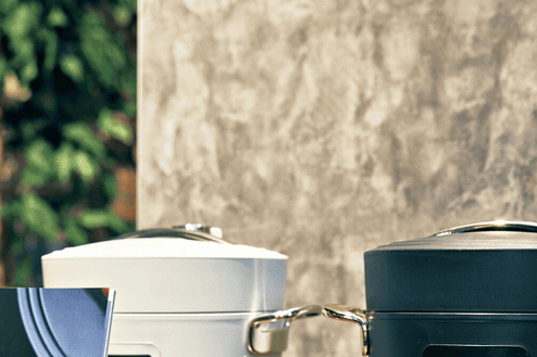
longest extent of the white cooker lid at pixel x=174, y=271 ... 0.7 feet
